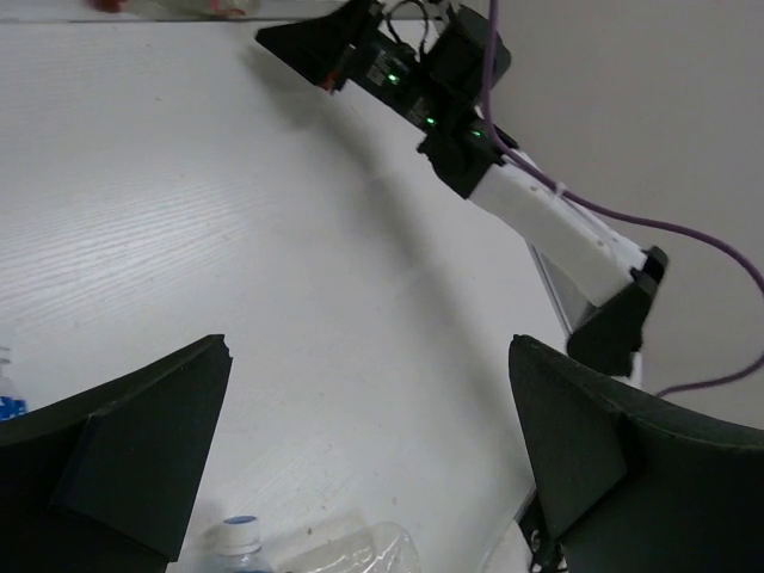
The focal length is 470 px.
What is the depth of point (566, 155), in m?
0.786
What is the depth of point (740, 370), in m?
0.758
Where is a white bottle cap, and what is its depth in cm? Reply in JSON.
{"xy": [236, 537], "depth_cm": 34.8}
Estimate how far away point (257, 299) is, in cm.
44.2
